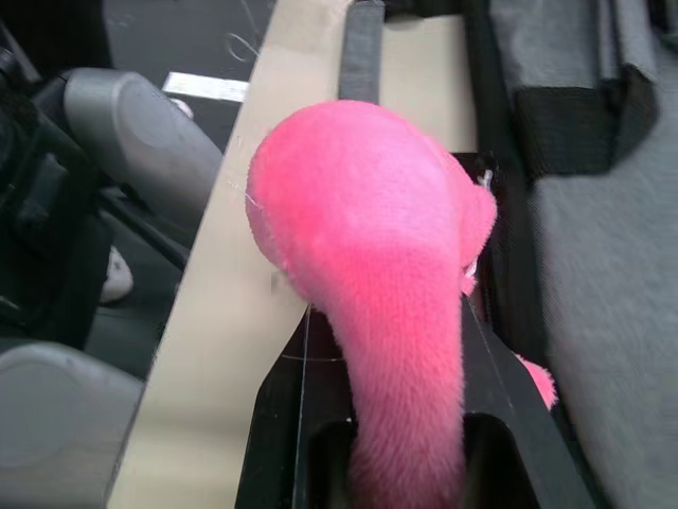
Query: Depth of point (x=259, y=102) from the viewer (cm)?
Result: About 18.3 centimeters from the camera.
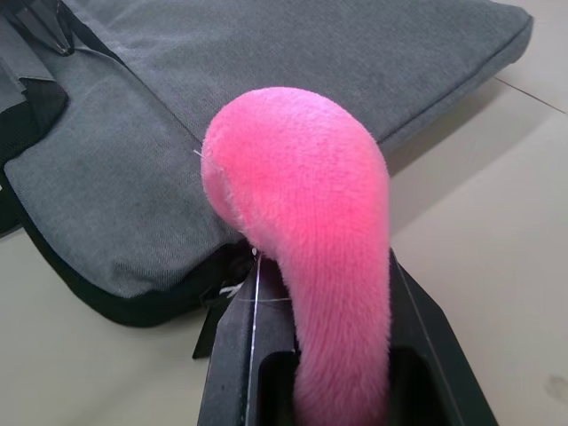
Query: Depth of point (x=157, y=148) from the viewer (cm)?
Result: About 14.9 centimeters from the camera.
